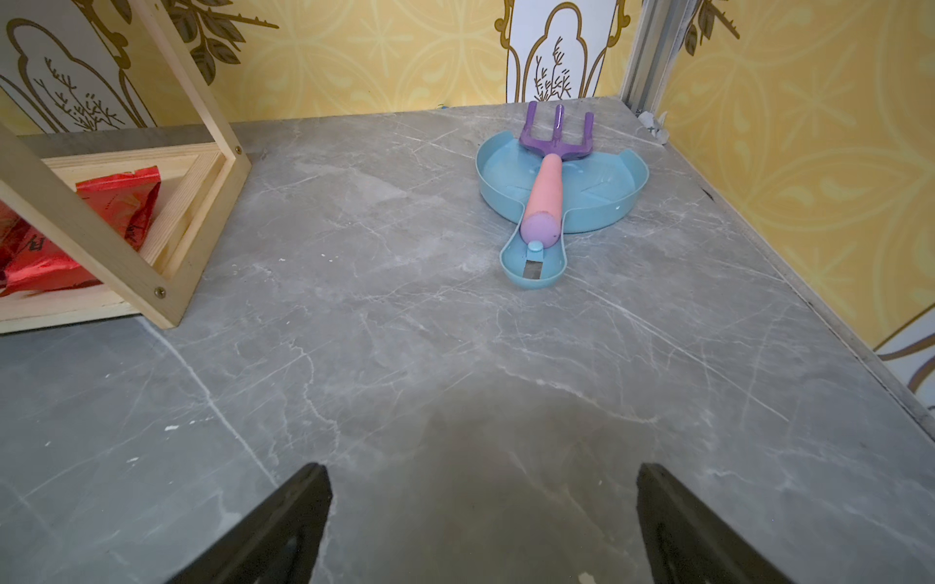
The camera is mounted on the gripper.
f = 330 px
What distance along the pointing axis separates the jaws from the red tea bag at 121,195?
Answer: about 160 mm
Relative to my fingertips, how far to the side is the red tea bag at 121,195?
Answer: 241 mm left
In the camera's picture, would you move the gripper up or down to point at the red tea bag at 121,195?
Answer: up
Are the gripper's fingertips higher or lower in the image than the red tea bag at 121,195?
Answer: lower
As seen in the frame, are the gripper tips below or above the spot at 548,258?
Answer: below
